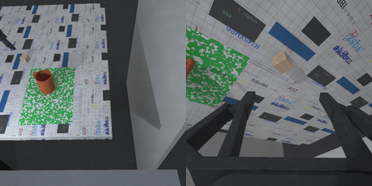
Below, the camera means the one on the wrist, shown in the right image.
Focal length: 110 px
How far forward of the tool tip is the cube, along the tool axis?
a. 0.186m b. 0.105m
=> b.
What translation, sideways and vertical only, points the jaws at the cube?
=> 0.006m left; 0.016m up.
